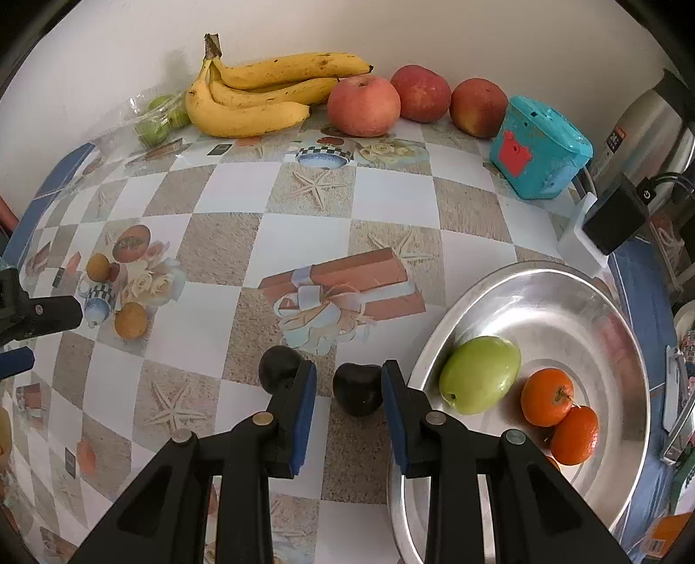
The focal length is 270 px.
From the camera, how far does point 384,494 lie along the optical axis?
11.4 centimetres

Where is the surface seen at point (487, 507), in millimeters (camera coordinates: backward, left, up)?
(-104, -87, -137)

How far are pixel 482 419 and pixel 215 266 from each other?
0.204 meters

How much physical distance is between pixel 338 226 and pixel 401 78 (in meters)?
0.211

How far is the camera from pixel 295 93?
242 mm

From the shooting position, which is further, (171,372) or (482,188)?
(482,188)

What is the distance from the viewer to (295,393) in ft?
0.303

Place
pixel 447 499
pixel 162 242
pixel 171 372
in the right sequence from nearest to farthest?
pixel 447 499 < pixel 171 372 < pixel 162 242

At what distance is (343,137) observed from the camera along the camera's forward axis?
24.7 cm

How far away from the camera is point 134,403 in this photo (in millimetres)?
128

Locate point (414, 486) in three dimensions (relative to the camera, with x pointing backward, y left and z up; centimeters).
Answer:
(-10.2, -3.4, -10.1)

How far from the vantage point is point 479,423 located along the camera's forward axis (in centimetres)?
13.1

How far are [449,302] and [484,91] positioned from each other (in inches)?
10.23

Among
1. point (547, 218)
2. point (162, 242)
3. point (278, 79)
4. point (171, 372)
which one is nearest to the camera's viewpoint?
point (171, 372)

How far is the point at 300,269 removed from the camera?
17.6 cm

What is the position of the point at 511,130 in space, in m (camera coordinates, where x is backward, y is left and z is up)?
(-0.194, -0.156, 0.149)

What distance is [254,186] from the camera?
8.27 inches

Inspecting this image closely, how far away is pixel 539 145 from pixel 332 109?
0.196 meters

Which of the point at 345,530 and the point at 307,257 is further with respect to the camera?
the point at 307,257

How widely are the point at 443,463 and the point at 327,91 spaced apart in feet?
1.085

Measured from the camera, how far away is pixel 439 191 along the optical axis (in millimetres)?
213

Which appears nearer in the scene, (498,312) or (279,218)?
(498,312)

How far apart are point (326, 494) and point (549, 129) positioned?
0.311 metres
